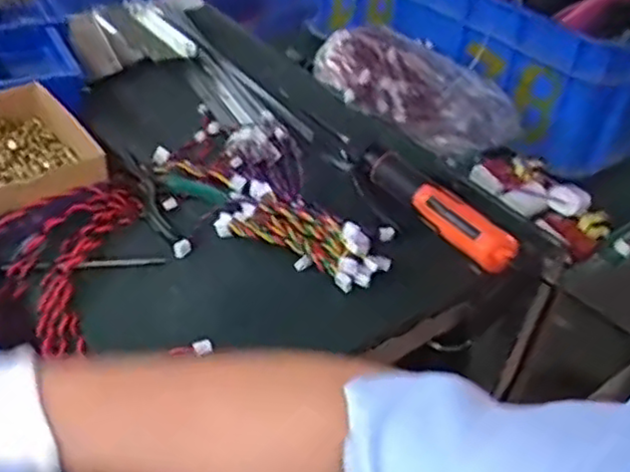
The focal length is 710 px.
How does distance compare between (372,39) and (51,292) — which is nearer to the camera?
(51,292)

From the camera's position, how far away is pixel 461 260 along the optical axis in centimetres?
72.4

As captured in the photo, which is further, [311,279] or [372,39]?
[372,39]

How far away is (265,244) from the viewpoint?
2.254ft

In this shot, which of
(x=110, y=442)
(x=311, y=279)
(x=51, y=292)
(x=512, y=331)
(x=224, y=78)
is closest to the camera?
(x=110, y=442)

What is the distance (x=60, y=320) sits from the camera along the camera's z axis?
58.9 cm

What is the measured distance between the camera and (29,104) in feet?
2.571

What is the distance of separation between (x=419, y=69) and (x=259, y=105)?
218mm

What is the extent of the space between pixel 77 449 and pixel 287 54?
77.5cm

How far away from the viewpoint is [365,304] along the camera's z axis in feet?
2.196

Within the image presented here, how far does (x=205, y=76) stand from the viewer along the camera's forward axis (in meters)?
0.946

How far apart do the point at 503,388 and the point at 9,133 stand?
65.4 centimetres

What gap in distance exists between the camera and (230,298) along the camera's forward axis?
25.77 inches

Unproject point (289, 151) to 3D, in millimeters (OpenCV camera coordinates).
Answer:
(-29, -97, 820)

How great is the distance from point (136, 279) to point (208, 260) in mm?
69

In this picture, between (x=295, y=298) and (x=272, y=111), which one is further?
(x=272, y=111)

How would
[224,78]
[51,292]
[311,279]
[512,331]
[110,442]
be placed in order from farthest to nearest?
1. [224,78]
2. [512,331]
3. [311,279]
4. [51,292]
5. [110,442]

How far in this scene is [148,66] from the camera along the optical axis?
0.971m

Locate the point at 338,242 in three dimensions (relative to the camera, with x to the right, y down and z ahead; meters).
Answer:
(0.023, 0.006, 0.686)

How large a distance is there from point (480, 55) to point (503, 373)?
0.454m

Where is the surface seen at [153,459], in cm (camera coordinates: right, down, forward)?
(-8.2, 11.4, 36.0)

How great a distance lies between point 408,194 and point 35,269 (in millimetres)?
389

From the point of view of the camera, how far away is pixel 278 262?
2.216 ft
